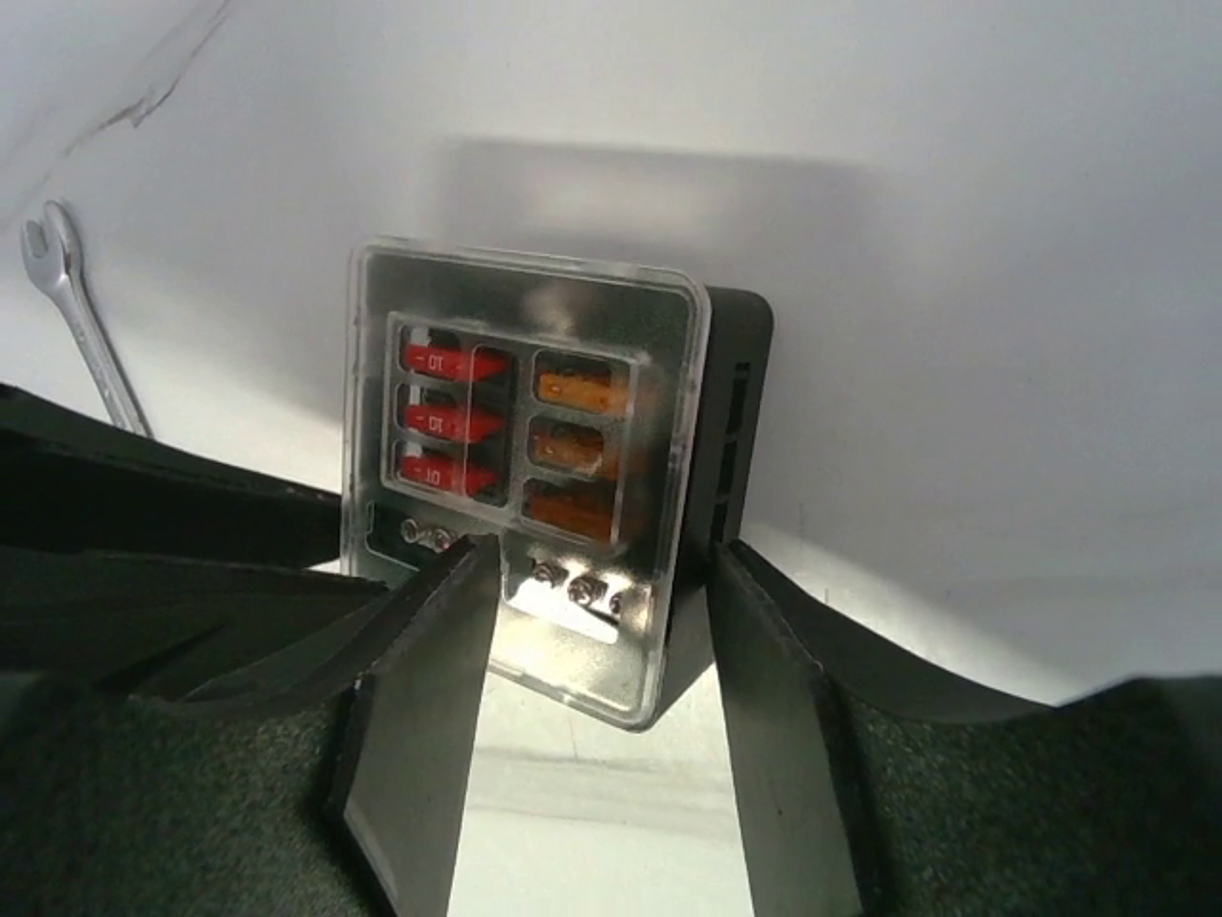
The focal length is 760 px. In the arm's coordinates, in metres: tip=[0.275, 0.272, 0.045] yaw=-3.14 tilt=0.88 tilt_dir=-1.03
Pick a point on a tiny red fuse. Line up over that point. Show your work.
Tiny red fuse: at (440, 472)
Spot straight below the gripper: (587, 550)
Error right in the image: about -0.036 m
Error up in the image: about 0.012 m
Image right, in the arm's axes = (cos(yaw), sin(yaw)) = (cos(-3.14), sin(-3.14)) = (-1.000, -0.002)
Image up, in the arm's axes = (-sin(yaw), cos(yaw)) = (0.002, -1.000)
Move = error right * image right + error up * image up = -0.036 * (-1.000, -0.002) + 0.012 * (0.002, -1.000) = (0.036, -0.012) m
New position = tip + move = (0.275, 0.272) + (0.036, -0.012) = (0.311, 0.260) m
Distance to move = sqrt(0.036^2 + (-0.012)^2) = 0.038 m
Lined up before moving (within 0.02 m)? 0.038 >= 0.02, so no
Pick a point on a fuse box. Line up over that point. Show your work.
Fuse box: at (562, 405)
Spot straight below the gripper: (587, 550)
Error right in the image: about -0.005 m
Error up in the image: about 0.028 m
Image right, in the arm's axes = (cos(yaw), sin(yaw)) = (cos(-3.14), sin(-3.14)) = (-1.000, -0.002)
Image up, in the arm's axes = (-sin(yaw), cos(yaw)) = (0.002, -1.000)
Move = error right * image right + error up * image up = -0.005 * (-1.000, -0.002) + 0.028 * (0.002, -1.000) = (0.005, -0.028) m
New position = tip + move = (0.275, 0.272) + (0.005, -0.028) = (0.280, 0.244) m
Distance to move = sqrt(0.005^2 + (-0.028)^2) = 0.028 m
Lined up before moving (within 0.02 m)? 0.028 >= 0.02, so no
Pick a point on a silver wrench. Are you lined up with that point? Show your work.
Silver wrench: at (48, 243)
Spot straight below the gripper: (587, 550)
Error right in the image: about -0.269 m
Error up in the image: about 0.078 m
Image right, in the arm's axes = (cos(yaw), sin(yaw)) = (cos(-3.14), sin(-3.14)) = (-1.000, -0.002)
Image up, in the arm's axes = (-sin(yaw), cos(yaw)) = (0.002, -1.000)
Move = error right * image right + error up * image up = -0.269 * (-1.000, -0.002) + 0.078 * (0.002, -1.000) = (0.269, -0.077) m
New position = tip + move = (0.275, 0.272) + (0.269, -0.077) = (0.544, 0.195) m
Distance to move = sqrt(0.269^2 + (-0.077)^2) = 0.280 m
Lined up (within 0.02 m)? 0.280 >= 0.02, so no
